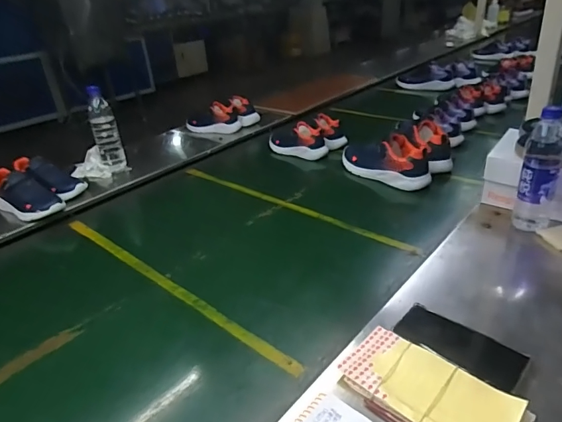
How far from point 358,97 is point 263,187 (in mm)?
735

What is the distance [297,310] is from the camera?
0.684 meters

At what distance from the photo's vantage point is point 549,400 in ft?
1.601

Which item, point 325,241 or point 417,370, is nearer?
point 417,370

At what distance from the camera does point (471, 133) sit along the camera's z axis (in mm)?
1259

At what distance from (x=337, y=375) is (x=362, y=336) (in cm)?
7.8

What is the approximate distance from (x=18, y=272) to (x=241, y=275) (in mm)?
535

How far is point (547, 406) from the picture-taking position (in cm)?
48.2

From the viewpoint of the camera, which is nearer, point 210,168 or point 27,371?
point 27,371

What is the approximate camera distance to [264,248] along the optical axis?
33.77 inches

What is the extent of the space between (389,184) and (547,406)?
25.23 inches

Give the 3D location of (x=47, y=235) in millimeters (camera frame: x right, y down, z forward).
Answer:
(-538, 56, 989)

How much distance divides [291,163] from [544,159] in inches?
26.93

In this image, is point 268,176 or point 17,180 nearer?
point 17,180

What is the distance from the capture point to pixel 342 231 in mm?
861

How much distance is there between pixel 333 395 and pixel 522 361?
0.244m

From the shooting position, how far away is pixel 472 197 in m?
1.000

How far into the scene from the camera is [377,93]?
1783 mm

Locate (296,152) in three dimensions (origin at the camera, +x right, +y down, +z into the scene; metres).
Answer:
(0.047, -0.172, 1.254)

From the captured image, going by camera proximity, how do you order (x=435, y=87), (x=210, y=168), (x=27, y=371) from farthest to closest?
1. (x=435, y=87)
2. (x=210, y=168)
3. (x=27, y=371)

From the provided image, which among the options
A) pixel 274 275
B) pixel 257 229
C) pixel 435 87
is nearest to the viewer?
pixel 274 275

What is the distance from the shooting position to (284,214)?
95.0 centimetres

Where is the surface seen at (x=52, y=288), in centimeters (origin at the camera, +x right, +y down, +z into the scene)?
(-53.7, 18.1, 100.8)
